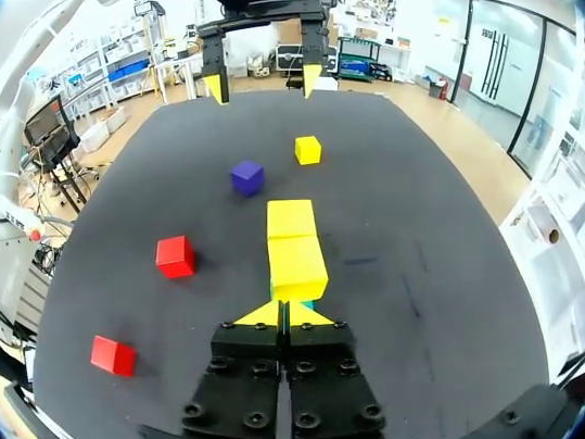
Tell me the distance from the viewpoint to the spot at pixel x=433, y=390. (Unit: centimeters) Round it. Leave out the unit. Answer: 13
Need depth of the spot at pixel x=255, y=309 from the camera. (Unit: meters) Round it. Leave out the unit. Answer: 0.19
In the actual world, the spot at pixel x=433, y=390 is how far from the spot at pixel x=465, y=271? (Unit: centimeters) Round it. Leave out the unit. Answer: 15
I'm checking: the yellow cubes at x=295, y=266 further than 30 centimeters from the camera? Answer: No.
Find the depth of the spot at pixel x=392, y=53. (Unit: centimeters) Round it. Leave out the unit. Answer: 332
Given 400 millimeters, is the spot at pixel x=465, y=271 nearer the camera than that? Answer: Yes.
